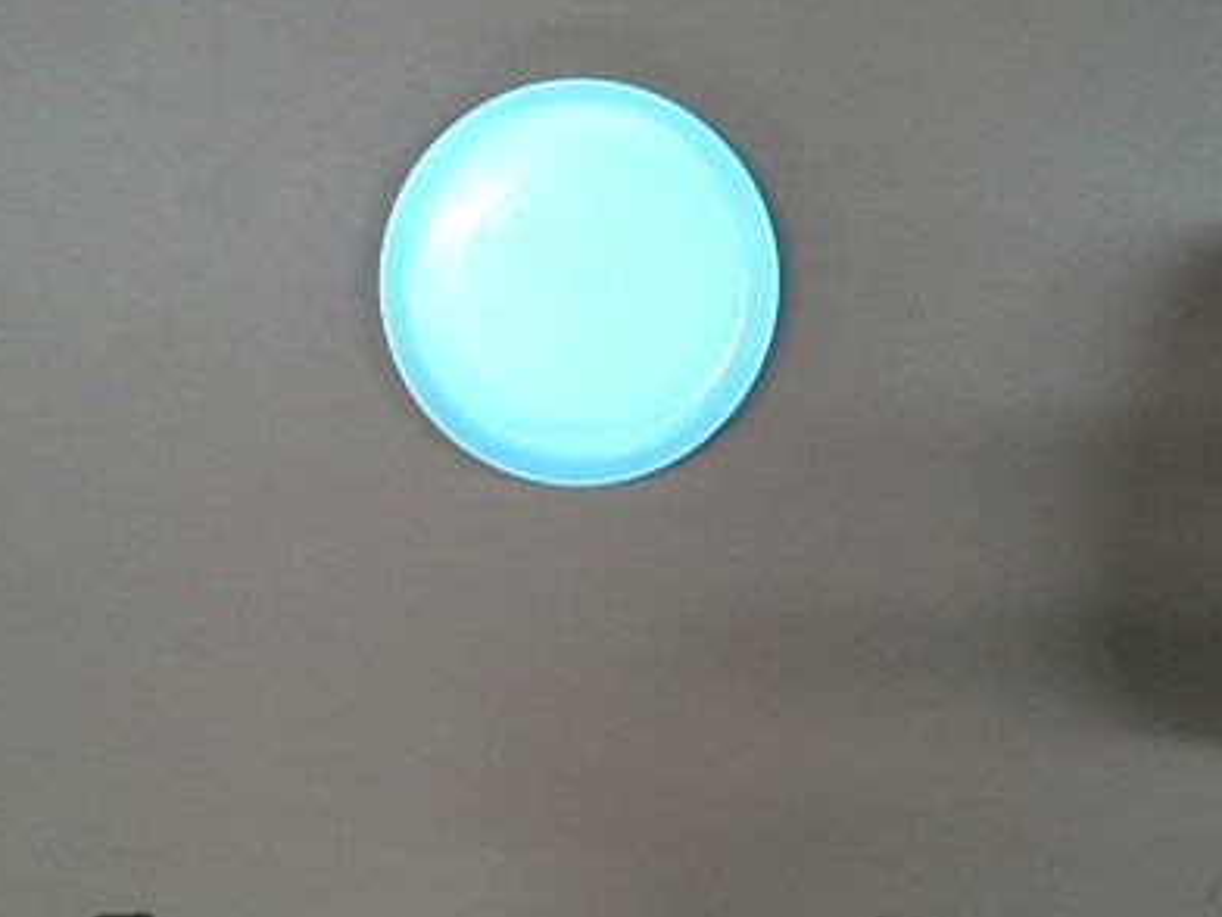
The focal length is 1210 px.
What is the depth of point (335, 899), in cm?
64.4
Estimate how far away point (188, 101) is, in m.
0.567
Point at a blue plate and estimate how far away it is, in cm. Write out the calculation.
Pixel: (575, 266)
Edges: (579, 79), (579, 485)
Span in pixels = 485 - 79 = 406 px
Physical span ~ 18.6 cm
Distance from the camera = focal length * physical span / span in pixels = 1210 * 18.6 / 406 = 55.4 cm
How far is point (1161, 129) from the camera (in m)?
0.556
